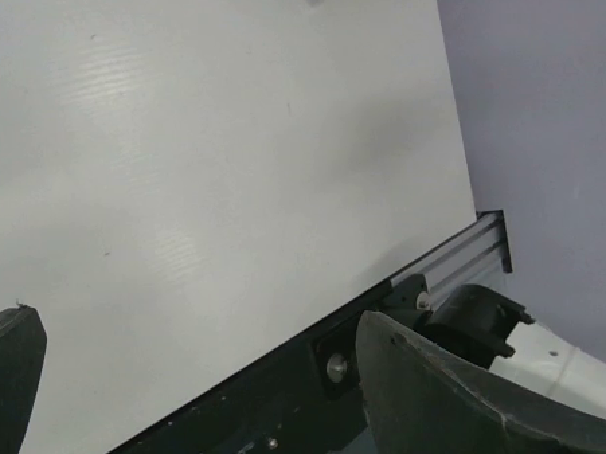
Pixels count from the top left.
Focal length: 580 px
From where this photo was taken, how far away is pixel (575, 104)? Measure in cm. roughly 77.4 cm
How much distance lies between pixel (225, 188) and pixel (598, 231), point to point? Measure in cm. roughly 53.4 cm
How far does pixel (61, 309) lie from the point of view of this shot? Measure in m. roughly 0.402 m
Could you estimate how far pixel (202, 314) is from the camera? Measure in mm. roughly 494 mm
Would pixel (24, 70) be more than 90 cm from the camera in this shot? no
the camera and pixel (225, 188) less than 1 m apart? yes
